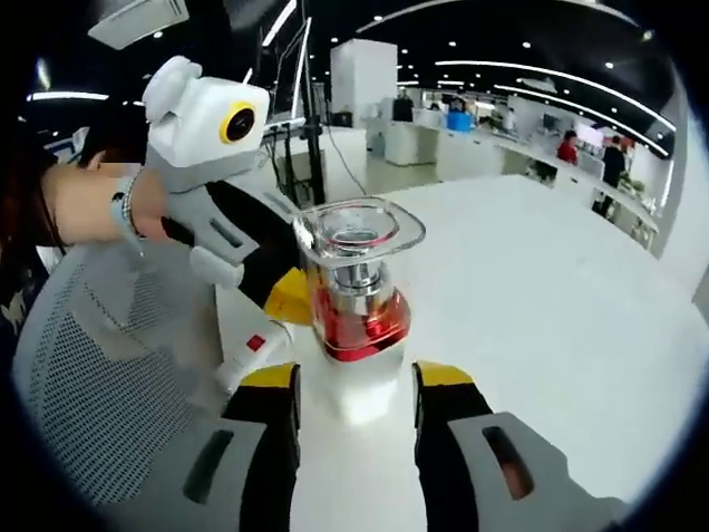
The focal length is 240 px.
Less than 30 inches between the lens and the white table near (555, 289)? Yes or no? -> yes
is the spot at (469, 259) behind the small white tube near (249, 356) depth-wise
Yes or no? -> yes
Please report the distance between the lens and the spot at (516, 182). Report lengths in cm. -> The depth is 70.2 centimeters.
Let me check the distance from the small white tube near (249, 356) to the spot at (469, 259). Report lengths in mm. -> Somewhere around 321 millimeters.
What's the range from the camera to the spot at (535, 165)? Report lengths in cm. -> 227.2 centimeters.
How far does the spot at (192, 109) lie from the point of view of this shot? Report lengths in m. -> 0.077 meters, roughly.
